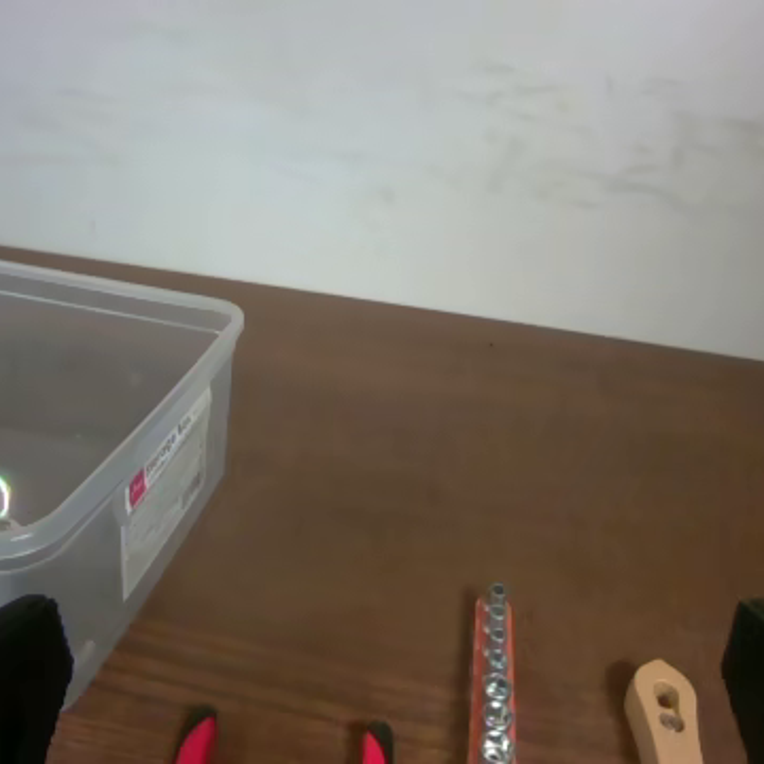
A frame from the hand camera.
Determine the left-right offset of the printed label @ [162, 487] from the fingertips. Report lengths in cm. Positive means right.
-9.5
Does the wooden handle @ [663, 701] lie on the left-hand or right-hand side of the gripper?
right
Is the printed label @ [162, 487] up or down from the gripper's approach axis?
down
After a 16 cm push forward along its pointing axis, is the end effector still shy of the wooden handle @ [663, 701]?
No
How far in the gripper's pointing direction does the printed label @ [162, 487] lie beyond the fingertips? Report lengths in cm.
16.3
